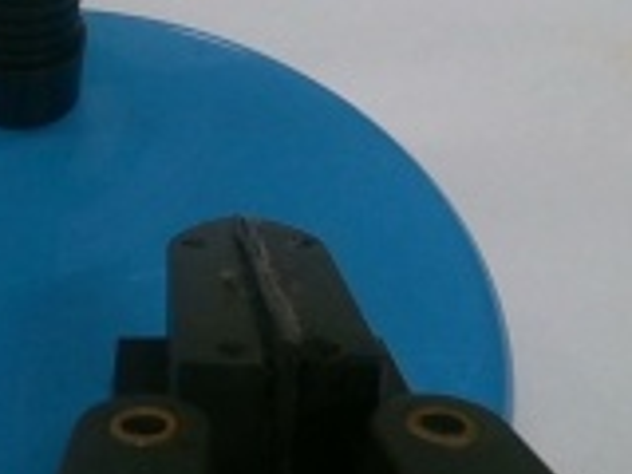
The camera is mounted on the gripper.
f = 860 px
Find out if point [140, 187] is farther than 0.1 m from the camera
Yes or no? Yes
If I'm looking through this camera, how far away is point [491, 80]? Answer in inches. The depth is 9.4 in.
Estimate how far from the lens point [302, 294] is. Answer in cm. Estimated at 9.0 cm.
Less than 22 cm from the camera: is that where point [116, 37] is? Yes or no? Yes
